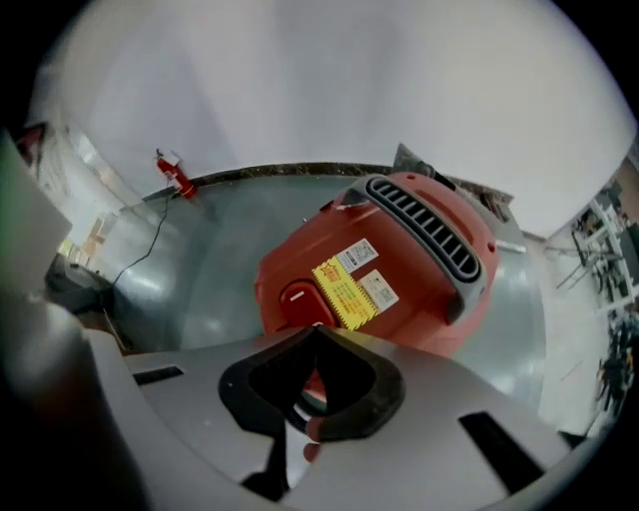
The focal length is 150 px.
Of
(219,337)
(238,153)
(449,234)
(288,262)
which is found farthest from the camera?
(238,153)

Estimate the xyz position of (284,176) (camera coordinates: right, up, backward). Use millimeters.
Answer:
(-228, 502, -898)

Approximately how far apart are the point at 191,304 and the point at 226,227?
1.517 ft

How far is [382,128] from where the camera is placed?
0.547m

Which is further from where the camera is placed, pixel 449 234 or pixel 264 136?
pixel 264 136

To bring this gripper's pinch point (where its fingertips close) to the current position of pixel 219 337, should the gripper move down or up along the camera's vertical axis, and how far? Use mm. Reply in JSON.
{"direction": "down", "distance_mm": 308}

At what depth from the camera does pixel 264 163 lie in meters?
0.836

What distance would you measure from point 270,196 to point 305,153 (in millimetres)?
316

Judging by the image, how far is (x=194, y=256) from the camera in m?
0.726

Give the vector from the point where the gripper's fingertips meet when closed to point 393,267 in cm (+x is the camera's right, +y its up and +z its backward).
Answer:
(6.7, 4.2, -0.7)

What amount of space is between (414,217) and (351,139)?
76.3cm

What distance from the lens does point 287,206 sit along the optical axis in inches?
30.71

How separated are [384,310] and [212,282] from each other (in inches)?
31.12

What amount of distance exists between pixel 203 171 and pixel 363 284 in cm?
140.9

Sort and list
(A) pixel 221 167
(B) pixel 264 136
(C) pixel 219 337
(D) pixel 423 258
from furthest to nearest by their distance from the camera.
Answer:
(A) pixel 221 167, (B) pixel 264 136, (C) pixel 219 337, (D) pixel 423 258

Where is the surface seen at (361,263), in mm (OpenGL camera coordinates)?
(35, -8, -122)

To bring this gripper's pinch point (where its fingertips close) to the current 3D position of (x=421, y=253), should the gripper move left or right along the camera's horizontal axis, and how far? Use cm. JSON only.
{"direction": "right", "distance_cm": 9.0}

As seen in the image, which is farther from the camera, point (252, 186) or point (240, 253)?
point (252, 186)

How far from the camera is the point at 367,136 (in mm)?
601

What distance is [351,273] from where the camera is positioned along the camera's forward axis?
12.0 cm

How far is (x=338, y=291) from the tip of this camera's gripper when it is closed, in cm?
3.3

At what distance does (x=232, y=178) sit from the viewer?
95.9 centimetres

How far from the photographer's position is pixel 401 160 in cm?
26.9

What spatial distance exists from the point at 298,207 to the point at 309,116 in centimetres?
45.5

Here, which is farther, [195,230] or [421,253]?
[195,230]

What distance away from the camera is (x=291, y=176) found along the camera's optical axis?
2.912 ft

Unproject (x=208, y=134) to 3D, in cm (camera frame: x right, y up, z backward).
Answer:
(-68.4, 73.7, -65.4)
